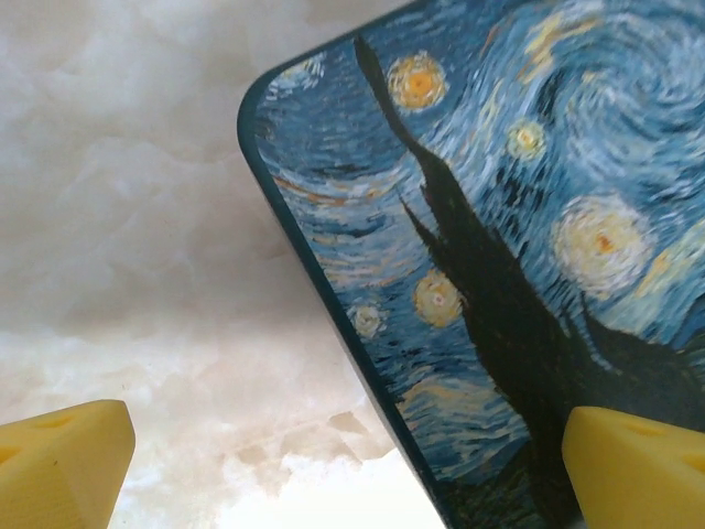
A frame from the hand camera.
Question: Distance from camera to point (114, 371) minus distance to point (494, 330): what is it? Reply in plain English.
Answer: The additional distance from the camera to point (114, 371), beyond point (494, 330), is 6.5 cm.

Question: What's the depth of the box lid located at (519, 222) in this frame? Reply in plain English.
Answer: Measured from the camera, the box lid located at (519, 222) is 9.4 cm away.

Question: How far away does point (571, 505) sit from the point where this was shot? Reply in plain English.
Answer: From where the picture was taken, point (571, 505) is about 9.3 cm away.

